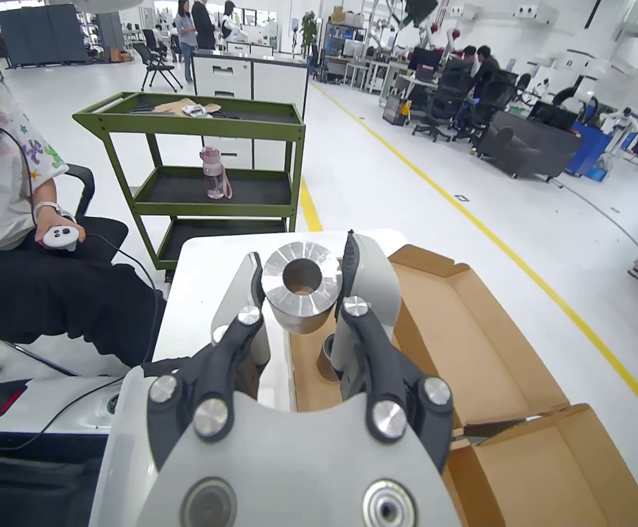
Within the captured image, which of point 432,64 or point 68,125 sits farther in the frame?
point 432,64

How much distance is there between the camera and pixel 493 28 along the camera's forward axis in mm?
4003

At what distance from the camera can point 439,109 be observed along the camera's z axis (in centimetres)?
315.0

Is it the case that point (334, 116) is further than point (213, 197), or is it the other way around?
point (334, 116)

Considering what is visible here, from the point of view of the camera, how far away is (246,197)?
3.505 ft

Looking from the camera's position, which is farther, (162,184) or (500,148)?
(500,148)

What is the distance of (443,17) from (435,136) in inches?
132.47

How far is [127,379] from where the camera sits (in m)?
0.27

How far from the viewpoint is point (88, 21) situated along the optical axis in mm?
3714

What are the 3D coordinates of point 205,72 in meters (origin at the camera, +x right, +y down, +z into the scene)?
(-0.615, -1.040, 1.336)

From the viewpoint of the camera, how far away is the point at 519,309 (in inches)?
46.14

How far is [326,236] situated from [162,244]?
88.0cm

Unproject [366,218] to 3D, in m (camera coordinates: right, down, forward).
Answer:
(0.389, -0.231, 1.669)

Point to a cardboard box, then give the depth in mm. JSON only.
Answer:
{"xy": [447, 339], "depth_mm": 392}

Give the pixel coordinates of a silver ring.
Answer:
[299,299]

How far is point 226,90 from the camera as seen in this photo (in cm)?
141.5

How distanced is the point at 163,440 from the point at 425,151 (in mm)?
3368

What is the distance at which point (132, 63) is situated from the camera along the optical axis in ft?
14.88

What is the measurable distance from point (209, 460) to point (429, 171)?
9.176ft
